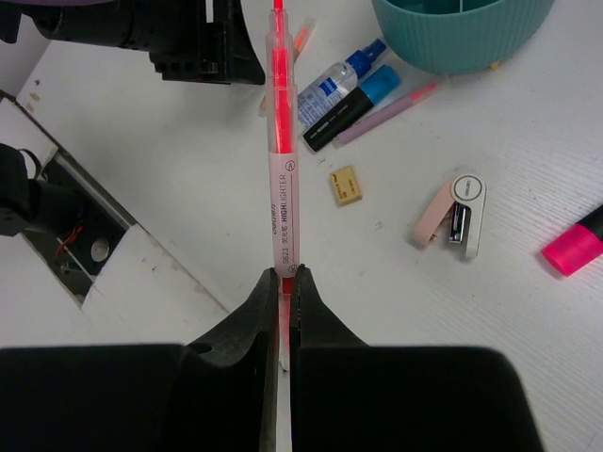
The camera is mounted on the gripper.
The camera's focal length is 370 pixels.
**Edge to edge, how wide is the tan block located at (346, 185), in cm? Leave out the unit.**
2.4

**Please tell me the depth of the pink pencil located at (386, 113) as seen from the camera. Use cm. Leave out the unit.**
35.1

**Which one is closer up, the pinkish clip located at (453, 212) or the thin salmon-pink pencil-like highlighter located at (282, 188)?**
thin salmon-pink pencil-like highlighter

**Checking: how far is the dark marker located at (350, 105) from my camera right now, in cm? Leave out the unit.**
35.9

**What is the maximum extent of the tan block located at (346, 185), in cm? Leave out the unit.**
3.5

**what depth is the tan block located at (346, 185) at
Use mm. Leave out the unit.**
349

